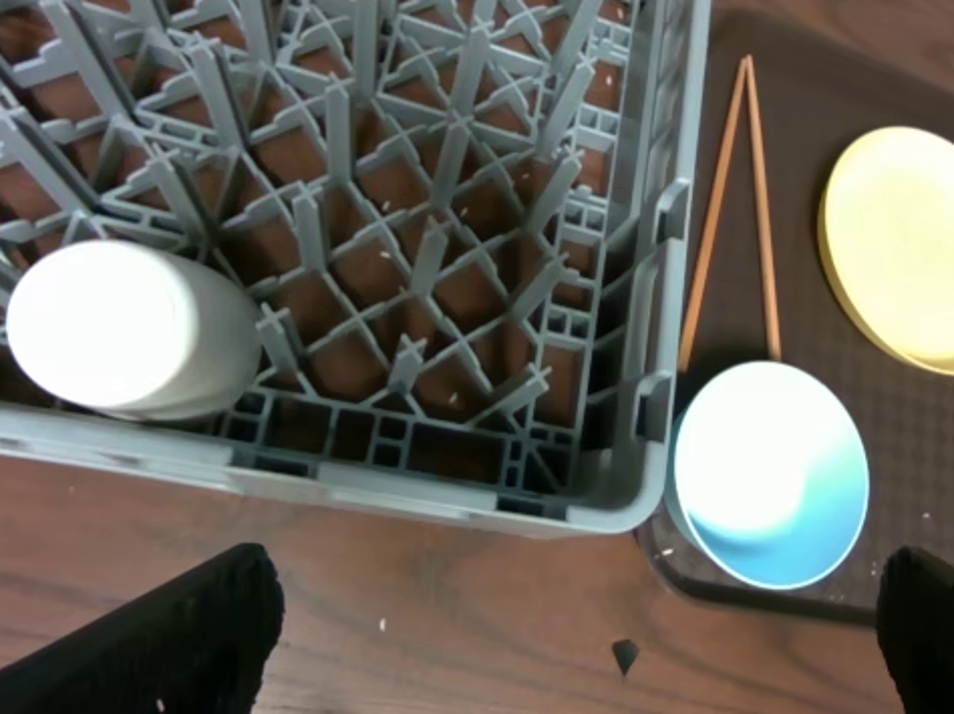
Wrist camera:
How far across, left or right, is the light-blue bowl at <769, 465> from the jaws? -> Right 11.9 centimeters.
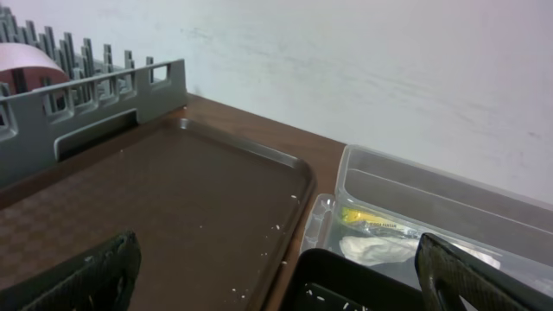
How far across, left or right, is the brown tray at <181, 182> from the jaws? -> Left 12.7 centimeters.
